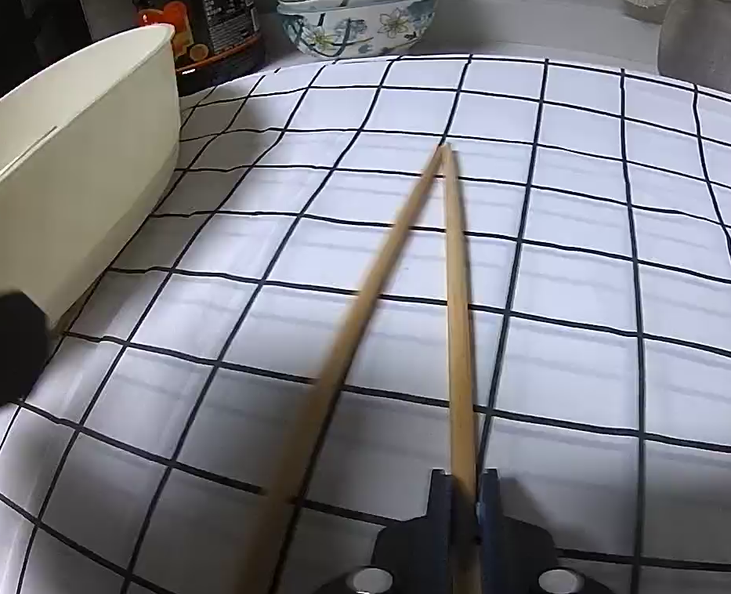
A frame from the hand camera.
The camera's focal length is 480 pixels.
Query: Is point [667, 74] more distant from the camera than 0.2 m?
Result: yes
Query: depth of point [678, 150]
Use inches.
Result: 8.5 in
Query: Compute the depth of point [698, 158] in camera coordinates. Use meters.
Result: 0.210 m
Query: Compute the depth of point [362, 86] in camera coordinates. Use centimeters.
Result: 27.8 cm
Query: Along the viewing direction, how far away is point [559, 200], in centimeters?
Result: 19.8 cm
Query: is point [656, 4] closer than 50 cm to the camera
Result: yes
